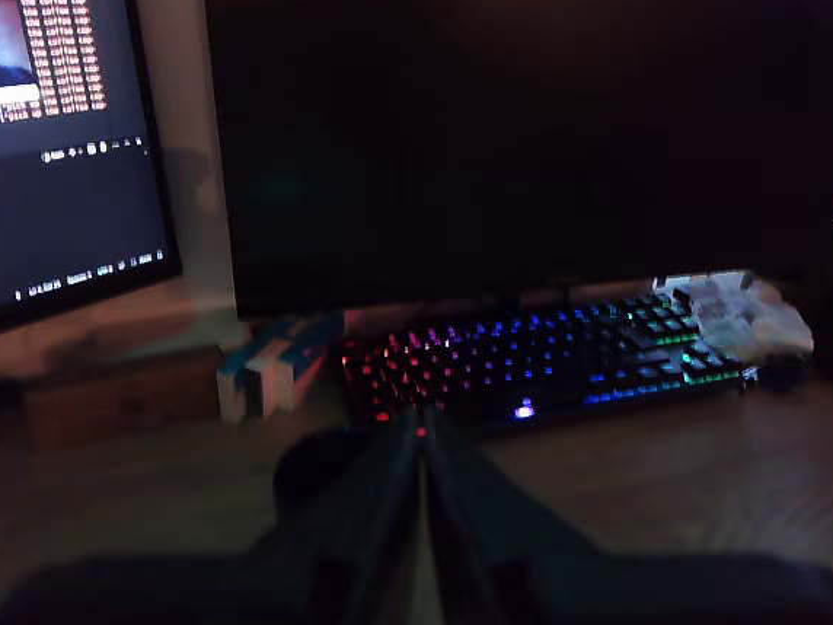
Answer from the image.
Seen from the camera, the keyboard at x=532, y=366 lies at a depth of 56cm.
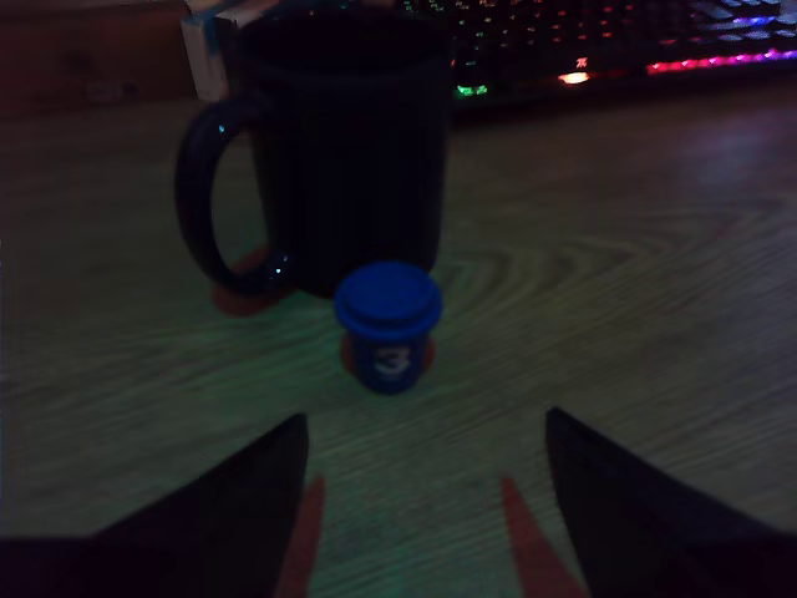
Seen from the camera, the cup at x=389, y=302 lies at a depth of 18cm.
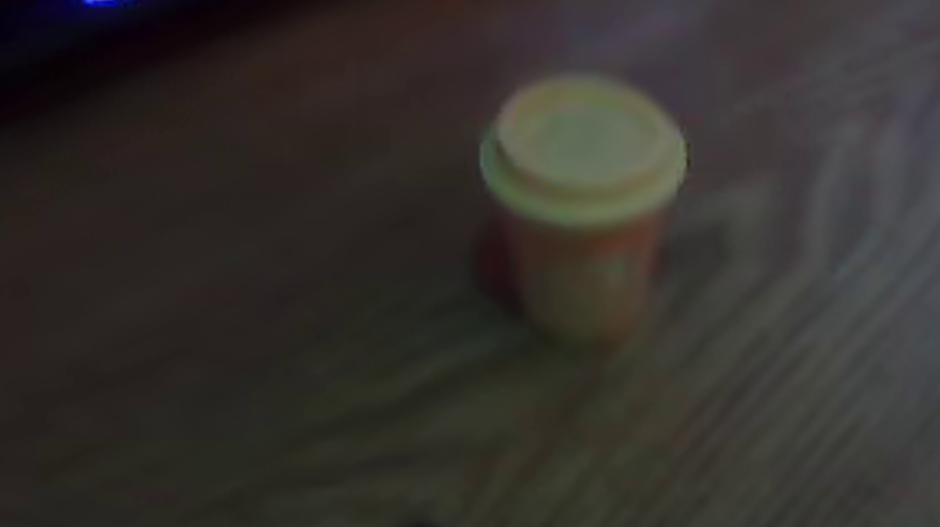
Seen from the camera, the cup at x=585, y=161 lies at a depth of 26cm.
